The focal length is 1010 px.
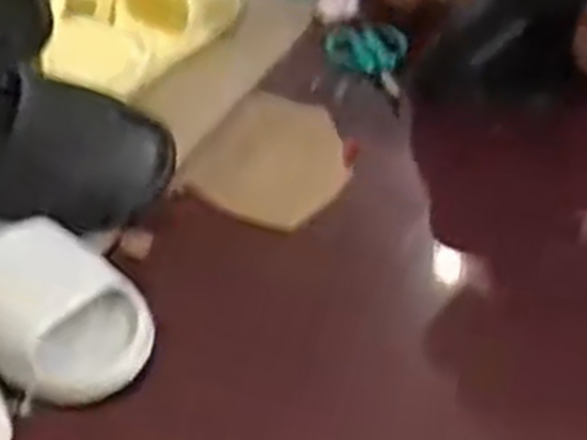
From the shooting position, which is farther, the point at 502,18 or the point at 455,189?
the point at 455,189

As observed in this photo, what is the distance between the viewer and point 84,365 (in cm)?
69.3

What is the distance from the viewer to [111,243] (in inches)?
32.09

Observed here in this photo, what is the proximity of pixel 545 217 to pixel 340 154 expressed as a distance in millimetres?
314

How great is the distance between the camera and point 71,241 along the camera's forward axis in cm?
74.8

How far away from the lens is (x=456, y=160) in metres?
1.070

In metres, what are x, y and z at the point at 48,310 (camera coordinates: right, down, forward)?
(-0.162, 0.060, 0.690)

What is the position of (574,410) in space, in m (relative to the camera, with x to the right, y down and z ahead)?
(0.301, 0.204, 1.071)

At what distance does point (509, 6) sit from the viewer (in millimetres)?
896

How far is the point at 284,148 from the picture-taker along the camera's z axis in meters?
0.913

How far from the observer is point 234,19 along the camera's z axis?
111.2 centimetres

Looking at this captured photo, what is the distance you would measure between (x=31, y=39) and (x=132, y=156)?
0.139 metres

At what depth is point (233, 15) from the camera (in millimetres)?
1114

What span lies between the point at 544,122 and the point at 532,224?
13.3 cm

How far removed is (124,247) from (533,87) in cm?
43.3

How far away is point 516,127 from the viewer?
103.1cm

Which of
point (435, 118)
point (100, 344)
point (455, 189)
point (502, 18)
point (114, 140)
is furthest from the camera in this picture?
point (455, 189)

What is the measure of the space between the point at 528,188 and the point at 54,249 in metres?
0.563

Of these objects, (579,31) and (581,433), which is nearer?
(579,31)

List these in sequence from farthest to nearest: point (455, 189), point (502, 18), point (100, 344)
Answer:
point (455, 189), point (502, 18), point (100, 344)

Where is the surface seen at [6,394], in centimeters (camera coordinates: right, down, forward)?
(-18.4, 11.2, 67.3)

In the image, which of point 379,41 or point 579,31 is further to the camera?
point 379,41

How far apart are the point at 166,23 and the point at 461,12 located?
360 millimetres
